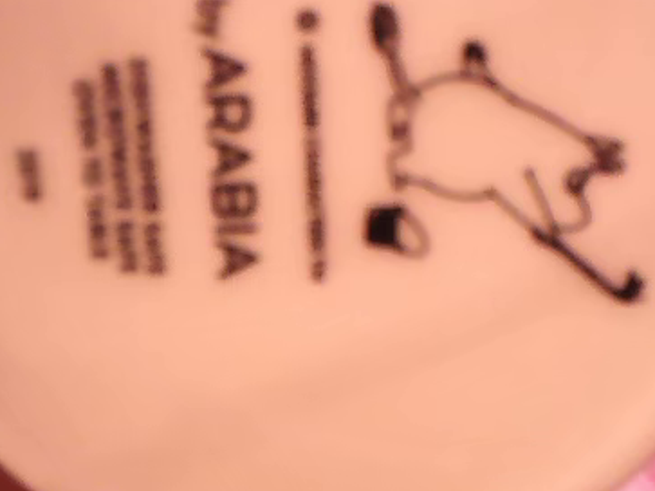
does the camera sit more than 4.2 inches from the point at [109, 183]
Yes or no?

no

